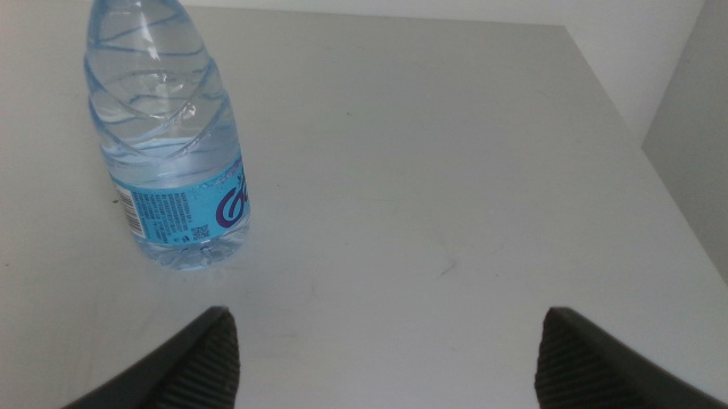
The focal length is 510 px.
- How far is the bottle at pixel (163, 119) in front of your fingers, counting only the gripper's forward direction?
- I'd say 4.8 inches.
- gripper to the bottle at pixel (163, 119): go left or go right?
- It's left for the bottle at pixel (163, 119).
